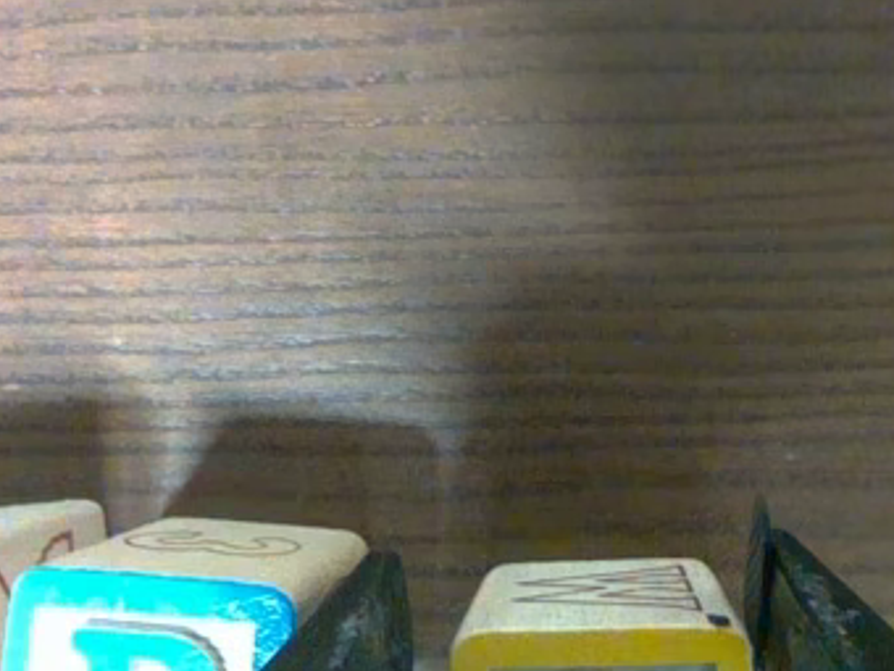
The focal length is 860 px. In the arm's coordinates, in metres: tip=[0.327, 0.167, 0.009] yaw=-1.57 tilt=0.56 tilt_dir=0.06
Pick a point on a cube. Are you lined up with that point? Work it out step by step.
Cube: pixel (603, 653)
Spot straight below the gripper: (560, 623)
Gap right in the picture: about 0.004 m
Gap up in the picture: about 0.001 m
Picture right, in the arm's axes = (cos(yaw), sin(yaw)) = (cos(-1.57), sin(-1.57)) = (0.001, -1.000)
Picture up, in the arm's axes = (-sin(yaw), cos(yaw)) = (1.000, 0.001)
Move = gap right * picture right + gap up * picture up = 0.004 * (0.001, -1.000) + 0.001 * (1.000, 0.001) = (0.001, -0.004) m
New position = tip + move = (0.327, 0.167) + (0.001, -0.004) = (0.328, 0.163) m
Distance to move = sqrt(0.001^2 + (-0.004)^2) = 0.004 m
Lined up (within 0.02 m)? 0.004 < 0.02, so yes
